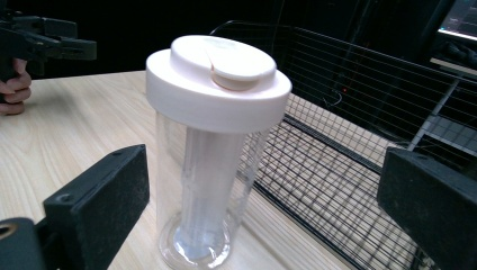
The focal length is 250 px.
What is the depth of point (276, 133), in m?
0.433
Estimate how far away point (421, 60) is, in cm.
144.7
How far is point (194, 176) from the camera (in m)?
0.146
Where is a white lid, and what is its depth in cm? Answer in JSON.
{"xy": [217, 87], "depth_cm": 11.5}
